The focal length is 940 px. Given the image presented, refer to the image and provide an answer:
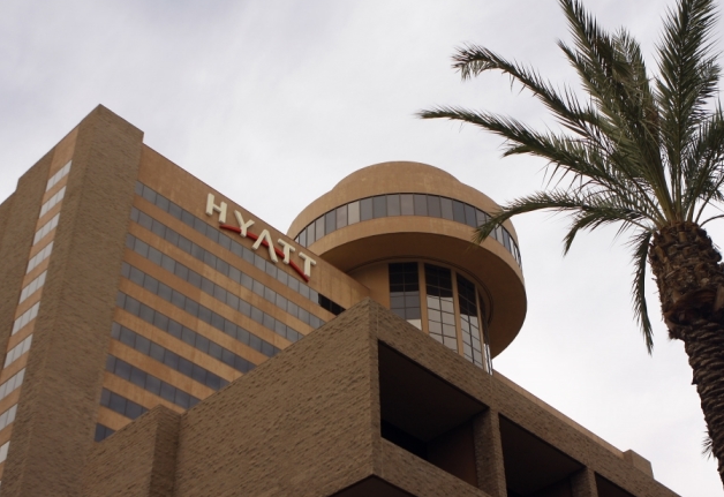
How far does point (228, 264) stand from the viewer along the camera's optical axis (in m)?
52.8

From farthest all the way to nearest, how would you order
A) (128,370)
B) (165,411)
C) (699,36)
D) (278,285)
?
(278,285) → (128,370) → (165,411) → (699,36)

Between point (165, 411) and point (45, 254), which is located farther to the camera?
point (45, 254)

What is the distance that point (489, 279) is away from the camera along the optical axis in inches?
2454

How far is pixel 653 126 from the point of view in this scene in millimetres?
22412

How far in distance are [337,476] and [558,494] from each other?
38.7 feet

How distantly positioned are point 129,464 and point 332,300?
27077 millimetres

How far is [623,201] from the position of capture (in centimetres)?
2251

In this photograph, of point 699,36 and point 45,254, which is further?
point 45,254

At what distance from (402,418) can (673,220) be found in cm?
1246

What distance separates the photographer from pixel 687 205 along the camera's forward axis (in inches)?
854

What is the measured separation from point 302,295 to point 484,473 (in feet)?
95.6

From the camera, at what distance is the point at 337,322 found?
28.1 meters

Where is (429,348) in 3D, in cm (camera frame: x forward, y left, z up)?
(2906, -209, -311)

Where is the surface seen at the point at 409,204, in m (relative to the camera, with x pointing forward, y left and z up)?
(59.84, -3.05, 2.79)

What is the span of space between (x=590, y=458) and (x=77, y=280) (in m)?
25.0

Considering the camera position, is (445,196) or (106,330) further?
(445,196)

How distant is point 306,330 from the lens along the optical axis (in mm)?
55294

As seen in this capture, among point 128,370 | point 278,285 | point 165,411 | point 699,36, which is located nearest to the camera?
point 699,36

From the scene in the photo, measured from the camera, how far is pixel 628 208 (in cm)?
2251

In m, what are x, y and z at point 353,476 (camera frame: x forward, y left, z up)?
(24.14, 0.22, -5.87)

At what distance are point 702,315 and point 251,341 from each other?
34532 millimetres

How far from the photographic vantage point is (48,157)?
2038 inches
